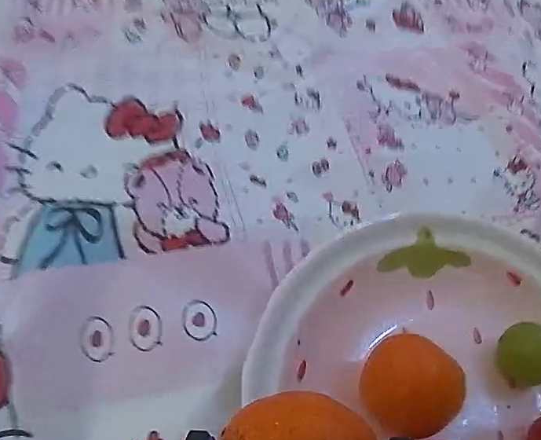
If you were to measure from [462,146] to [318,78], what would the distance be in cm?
9.8

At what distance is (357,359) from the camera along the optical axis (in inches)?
8.07

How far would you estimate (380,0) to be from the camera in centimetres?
36.6

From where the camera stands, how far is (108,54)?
0.959 ft

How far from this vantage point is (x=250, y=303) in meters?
0.20

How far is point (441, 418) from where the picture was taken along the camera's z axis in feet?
0.55

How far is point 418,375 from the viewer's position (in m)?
0.17

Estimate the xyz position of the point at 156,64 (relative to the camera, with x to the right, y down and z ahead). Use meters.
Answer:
(-0.071, -0.100, 0.291)

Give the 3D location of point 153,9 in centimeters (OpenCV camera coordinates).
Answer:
(-8.5, -15.8, 32.6)

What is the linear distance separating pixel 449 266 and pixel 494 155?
0.09 metres

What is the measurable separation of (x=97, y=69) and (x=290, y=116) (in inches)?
4.93

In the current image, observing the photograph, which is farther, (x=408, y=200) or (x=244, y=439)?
(x=408, y=200)

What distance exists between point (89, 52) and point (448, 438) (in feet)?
1.00

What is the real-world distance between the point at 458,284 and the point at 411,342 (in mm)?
69

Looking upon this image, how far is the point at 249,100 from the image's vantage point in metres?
0.28

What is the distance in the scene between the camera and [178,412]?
176 millimetres

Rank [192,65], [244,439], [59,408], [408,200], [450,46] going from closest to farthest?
[244,439]
[59,408]
[408,200]
[192,65]
[450,46]

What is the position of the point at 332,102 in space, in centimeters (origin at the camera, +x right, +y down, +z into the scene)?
(3.6, -7.1, 28.4)

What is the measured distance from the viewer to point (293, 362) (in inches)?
7.51

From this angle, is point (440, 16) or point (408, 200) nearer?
point (408, 200)

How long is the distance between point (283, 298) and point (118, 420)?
0.08 meters

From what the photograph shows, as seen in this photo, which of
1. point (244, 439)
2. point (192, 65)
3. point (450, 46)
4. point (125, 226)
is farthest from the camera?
point (450, 46)
